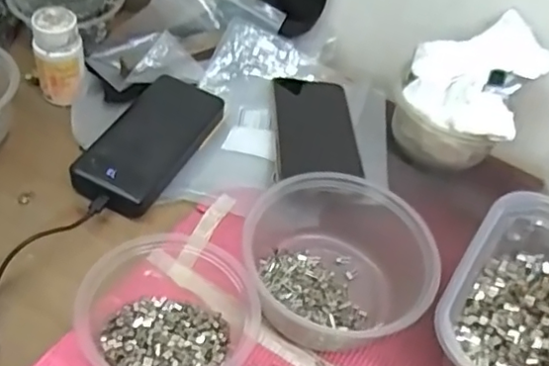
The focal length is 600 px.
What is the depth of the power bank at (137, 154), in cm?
54.7
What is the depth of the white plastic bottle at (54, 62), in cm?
56.5
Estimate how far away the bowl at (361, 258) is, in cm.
45.6
